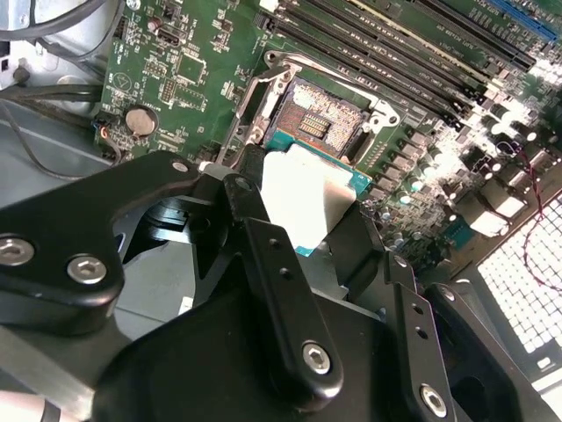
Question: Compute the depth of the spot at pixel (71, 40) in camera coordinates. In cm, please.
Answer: 23.3 centimetres

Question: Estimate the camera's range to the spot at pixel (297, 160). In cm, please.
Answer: 14.0 centimetres

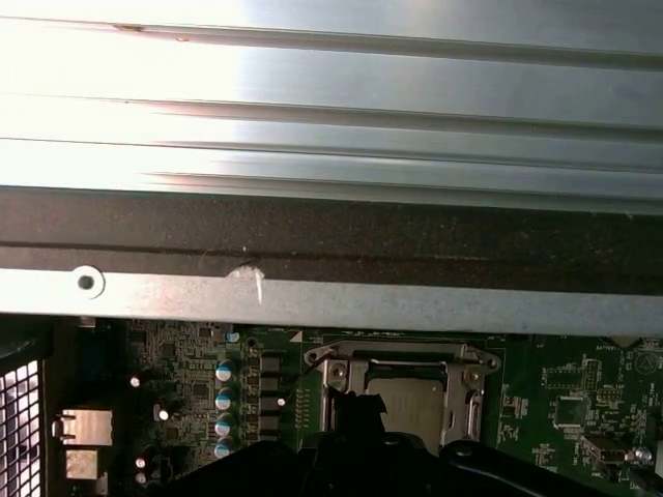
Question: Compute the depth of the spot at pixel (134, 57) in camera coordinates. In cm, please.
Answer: 22.1 centimetres

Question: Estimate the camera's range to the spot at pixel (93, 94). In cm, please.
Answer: 22.3 centimetres

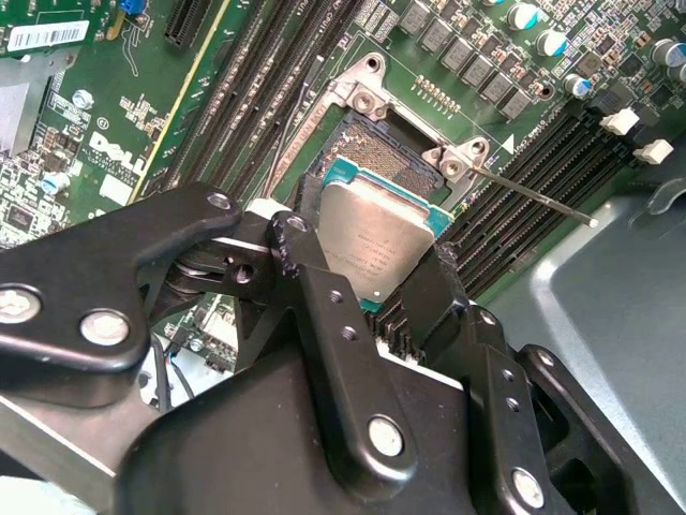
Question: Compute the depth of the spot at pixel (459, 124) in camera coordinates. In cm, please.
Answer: 17.6 centimetres

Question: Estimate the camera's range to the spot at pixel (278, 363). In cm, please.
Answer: 7.5 centimetres

